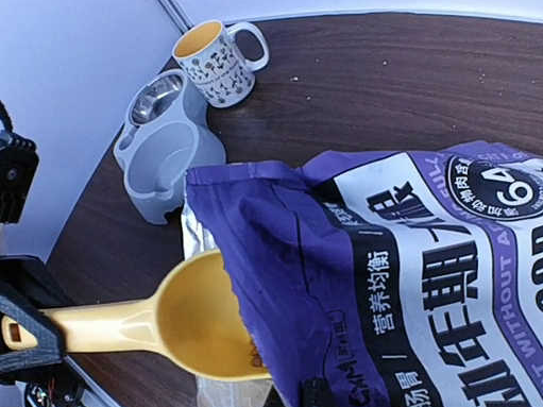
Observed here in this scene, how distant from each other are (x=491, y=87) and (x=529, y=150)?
106 millimetres

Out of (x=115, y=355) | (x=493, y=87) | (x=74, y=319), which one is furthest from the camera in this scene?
(x=115, y=355)

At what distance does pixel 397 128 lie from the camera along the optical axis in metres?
0.414

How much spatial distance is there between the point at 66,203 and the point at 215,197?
2.125 feet

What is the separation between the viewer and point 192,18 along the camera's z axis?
0.785 metres

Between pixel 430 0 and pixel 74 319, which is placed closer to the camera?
pixel 74 319

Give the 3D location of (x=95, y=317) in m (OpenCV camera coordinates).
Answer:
(-0.083, 0.053, 0.150)

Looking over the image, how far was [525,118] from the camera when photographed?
0.344 m

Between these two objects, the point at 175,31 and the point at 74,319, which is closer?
the point at 74,319

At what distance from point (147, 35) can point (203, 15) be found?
0.460ft

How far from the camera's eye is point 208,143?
1.596 ft

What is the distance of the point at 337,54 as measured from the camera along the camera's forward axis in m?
0.524

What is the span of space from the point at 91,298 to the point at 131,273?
88mm

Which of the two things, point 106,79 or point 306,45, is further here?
point 106,79

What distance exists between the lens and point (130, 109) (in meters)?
0.604

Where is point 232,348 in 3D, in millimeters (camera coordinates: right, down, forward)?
(-19, 69, 164)

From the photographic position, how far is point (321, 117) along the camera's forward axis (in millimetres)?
472

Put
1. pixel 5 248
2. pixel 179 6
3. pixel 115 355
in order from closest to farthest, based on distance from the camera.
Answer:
pixel 115 355 < pixel 5 248 < pixel 179 6

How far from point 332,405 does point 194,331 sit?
97 millimetres

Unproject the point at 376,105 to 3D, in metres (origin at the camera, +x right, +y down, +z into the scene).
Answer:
(0.136, -0.127, 0.444)

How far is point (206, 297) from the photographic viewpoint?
164 mm

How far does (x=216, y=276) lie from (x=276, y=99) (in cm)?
41.0

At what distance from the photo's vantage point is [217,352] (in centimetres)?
15.8
